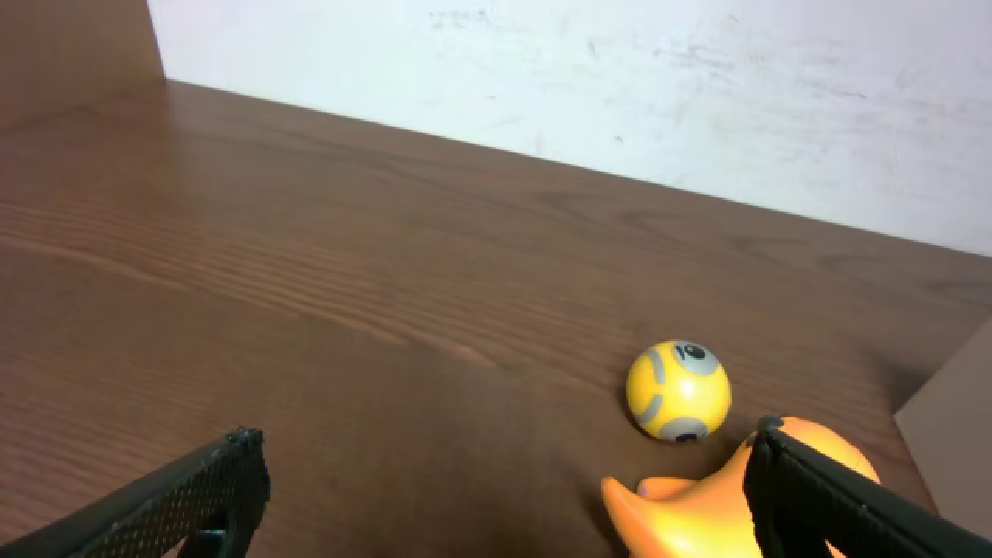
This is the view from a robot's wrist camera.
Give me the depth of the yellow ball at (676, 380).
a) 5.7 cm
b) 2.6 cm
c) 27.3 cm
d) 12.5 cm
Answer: c)
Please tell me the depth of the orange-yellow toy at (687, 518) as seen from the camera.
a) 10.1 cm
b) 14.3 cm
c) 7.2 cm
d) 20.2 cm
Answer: d)
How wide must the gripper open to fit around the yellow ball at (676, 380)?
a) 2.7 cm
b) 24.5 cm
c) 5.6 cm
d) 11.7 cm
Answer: c)
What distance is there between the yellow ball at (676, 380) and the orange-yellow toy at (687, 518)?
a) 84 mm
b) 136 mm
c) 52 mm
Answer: a)
